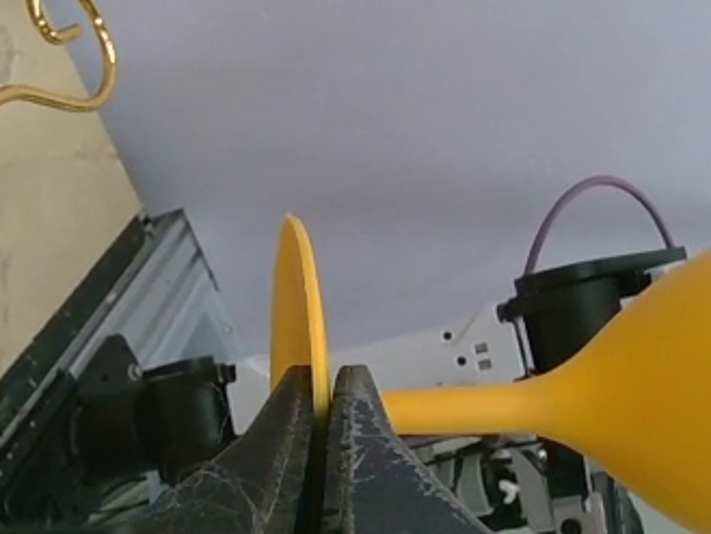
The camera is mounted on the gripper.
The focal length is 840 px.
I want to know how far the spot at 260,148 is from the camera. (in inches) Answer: 32.6 inches.
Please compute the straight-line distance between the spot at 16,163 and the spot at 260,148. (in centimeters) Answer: 24.6 centimeters.
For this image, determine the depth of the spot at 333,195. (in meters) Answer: 0.841 meters.
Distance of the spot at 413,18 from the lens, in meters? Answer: 0.739 meters.
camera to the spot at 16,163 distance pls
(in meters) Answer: 0.652 meters.
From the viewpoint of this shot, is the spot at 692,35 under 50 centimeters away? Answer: No.
